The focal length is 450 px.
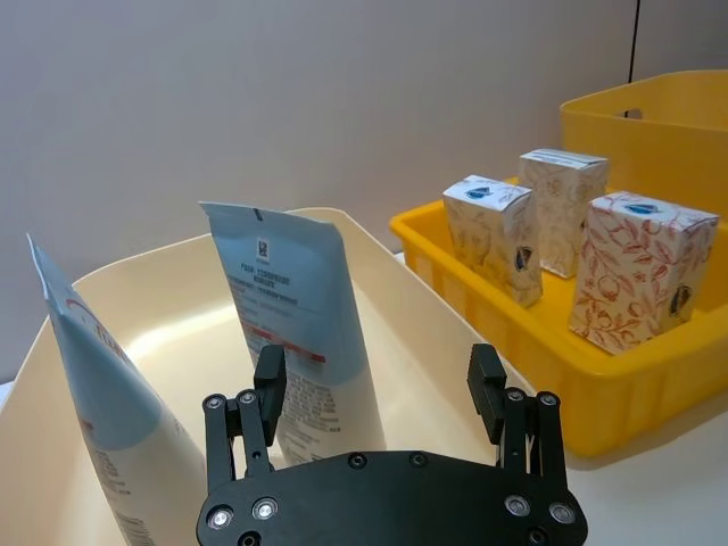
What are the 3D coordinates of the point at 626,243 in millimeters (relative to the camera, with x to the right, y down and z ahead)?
(159, -19, 268)

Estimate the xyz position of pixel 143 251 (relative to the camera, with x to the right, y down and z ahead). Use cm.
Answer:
(-19.9, -2.1, 40.5)

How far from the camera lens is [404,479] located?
0.118m

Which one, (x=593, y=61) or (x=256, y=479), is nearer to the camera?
(x=256, y=479)

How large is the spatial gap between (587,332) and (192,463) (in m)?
0.266

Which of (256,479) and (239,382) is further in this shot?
(239,382)

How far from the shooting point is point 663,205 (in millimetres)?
263

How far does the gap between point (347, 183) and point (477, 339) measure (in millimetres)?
259

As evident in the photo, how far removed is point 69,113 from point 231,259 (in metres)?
0.266

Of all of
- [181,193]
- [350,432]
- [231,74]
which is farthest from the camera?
[181,193]

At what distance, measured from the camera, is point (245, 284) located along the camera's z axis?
6.95 inches

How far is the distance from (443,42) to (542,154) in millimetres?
144

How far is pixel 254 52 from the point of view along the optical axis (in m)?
0.366

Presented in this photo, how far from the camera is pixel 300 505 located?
11.2 cm

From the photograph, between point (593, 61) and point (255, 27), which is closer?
point (255, 27)

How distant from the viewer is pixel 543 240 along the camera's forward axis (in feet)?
1.299

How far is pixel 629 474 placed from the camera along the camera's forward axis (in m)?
0.234

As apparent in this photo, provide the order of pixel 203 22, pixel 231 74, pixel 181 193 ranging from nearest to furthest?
pixel 203 22 < pixel 231 74 < pixel 181 193

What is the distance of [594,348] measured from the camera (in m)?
0.310

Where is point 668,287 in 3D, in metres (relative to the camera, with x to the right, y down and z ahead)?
(0.174, 0.007, 0.253)

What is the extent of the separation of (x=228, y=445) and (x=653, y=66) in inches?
24.19

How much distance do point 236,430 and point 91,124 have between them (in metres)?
0.310

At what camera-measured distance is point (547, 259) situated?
398 mm
